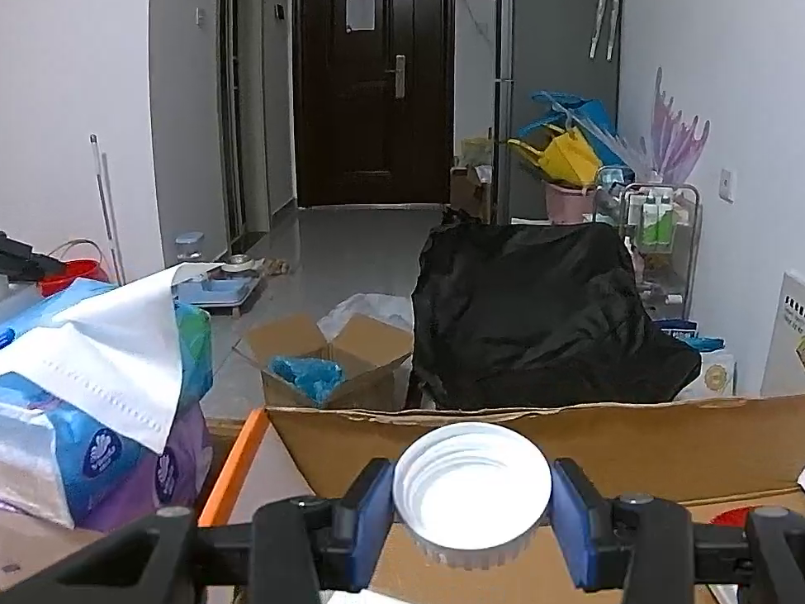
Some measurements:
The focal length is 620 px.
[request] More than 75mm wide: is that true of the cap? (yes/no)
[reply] no
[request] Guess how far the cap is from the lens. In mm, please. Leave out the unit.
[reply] 136
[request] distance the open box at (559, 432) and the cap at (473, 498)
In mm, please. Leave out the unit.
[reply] 170
